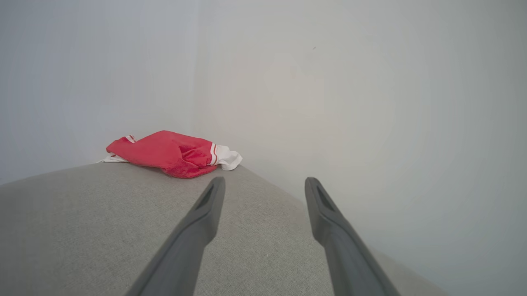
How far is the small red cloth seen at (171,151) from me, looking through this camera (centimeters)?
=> Roughly 41.3 centimeters.
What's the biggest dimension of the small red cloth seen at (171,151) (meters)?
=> Roughly 0.240 meters.
